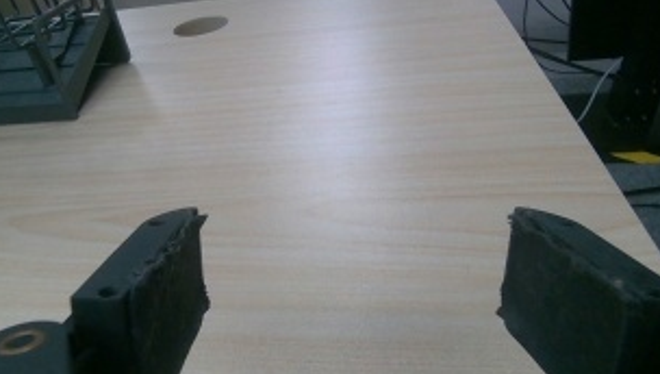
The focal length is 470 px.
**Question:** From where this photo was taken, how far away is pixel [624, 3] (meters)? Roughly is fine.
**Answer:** About 1.24 meters

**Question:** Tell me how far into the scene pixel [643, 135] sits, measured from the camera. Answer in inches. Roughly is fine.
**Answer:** About 55 inches

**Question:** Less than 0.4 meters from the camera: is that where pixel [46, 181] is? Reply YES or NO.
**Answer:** YES

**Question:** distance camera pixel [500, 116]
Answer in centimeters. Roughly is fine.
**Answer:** About 26 centimeters

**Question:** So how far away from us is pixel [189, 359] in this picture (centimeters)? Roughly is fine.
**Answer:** About 16 centimeters

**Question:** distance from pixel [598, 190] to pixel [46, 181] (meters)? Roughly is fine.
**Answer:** About 0.27 meters

